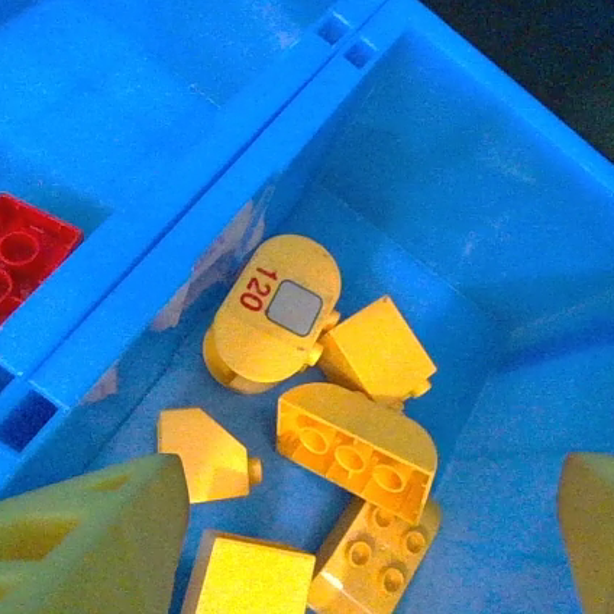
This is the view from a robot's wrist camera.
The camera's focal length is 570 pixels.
> I need to know whether the yellow legos at (355,448) is less than 0.05 m from the hand's fingertips.
no
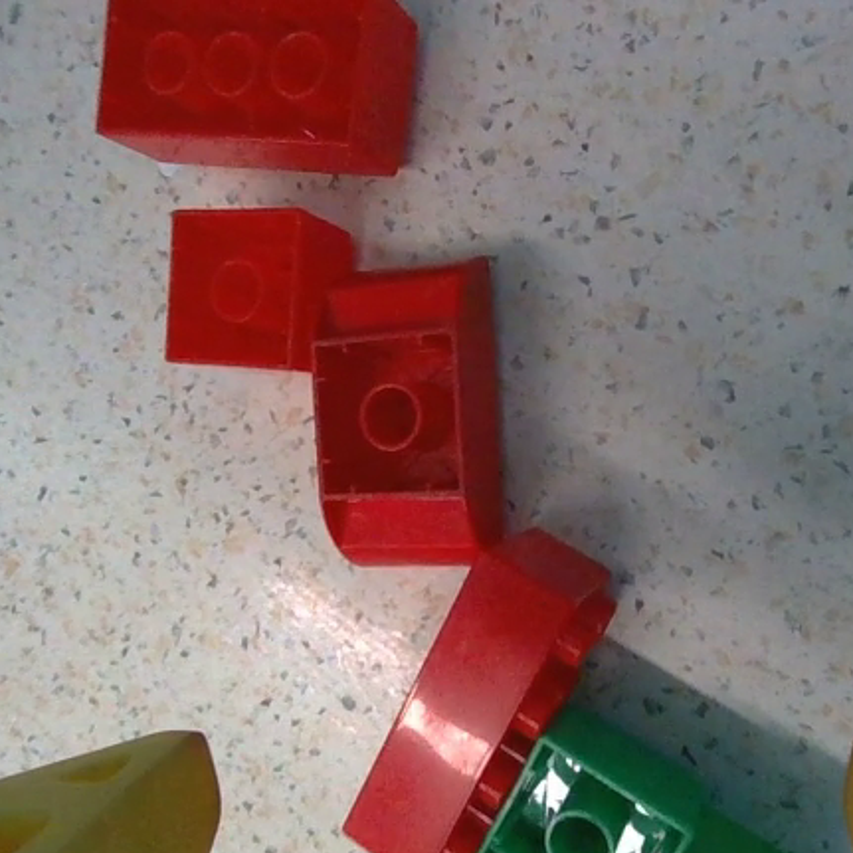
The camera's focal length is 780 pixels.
> I need to know whether the small red square brick at (248,285) is less than 0.3 m from the hand's fingertips.
yes
